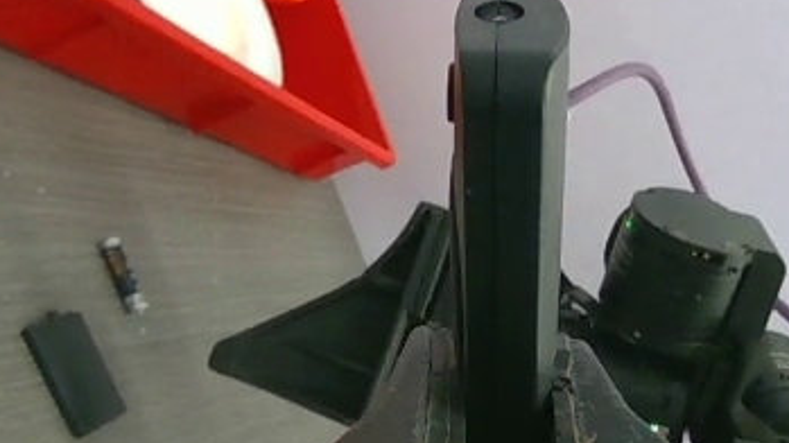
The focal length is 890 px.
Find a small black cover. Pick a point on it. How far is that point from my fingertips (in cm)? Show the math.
Where the fingertips would meet: at (506, 351), depth ≈ 14.9 cm
Small black cover: at (59, 340), depth ≈ 41.5 cm
Forward = object depth - fingertip depth = 41.5 - 14.9 = 26.6 cm
Right of the fingertips ≈ -21.6 cm
Down from the fingertips ≈ 2.8 cm
Distance = √(forward² + right² + down²) = √(26.6² + (-21.6)² + 2.8²) = 34.4 cm
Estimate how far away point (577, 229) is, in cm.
85.3
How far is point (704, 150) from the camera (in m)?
0.84
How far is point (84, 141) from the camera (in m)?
0.51
